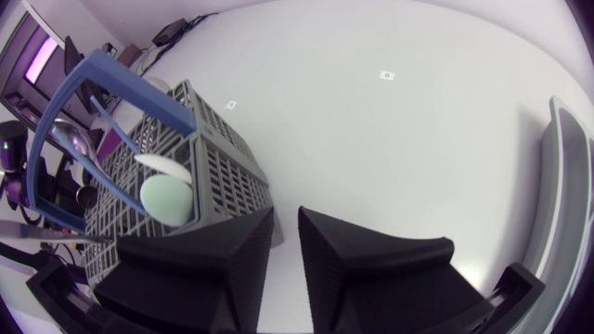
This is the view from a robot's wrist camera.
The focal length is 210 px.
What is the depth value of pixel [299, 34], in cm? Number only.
35
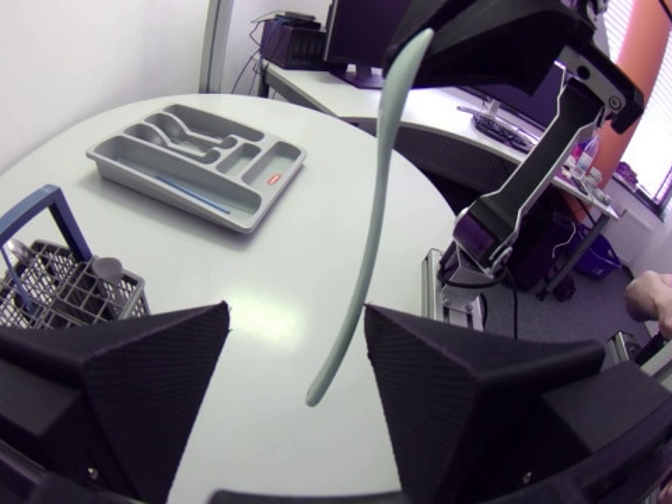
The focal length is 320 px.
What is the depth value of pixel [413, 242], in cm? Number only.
57
